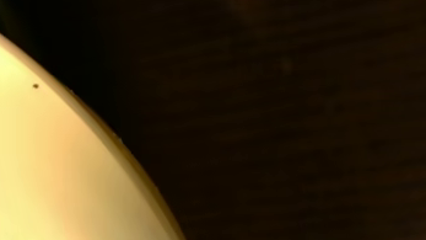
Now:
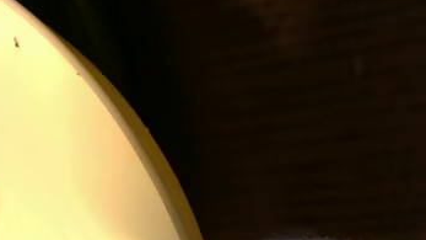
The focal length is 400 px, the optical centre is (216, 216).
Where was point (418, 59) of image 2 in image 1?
[341, 61]
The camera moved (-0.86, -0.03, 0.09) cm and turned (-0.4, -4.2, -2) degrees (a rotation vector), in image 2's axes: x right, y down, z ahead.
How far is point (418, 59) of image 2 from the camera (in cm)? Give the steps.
Same point in image 1: (341, 61)
Lens distortion: small
With the camera's turn undone = (341, 61) rotated by (0.4, 4.2, 2) degrees = (380, 59)
Parallax in x = 380 - 418 = -38 px
Pixels from centre = 380 - 216 = 164 px
Depth = (focal length * move right - pixels from centre * move ahead) / parallax = (400 * (-0.86) - 164 * 0.09) / (-38) = (-344 - 14.76) / (-38) = -358.76 / (-38) = 9.4 cm
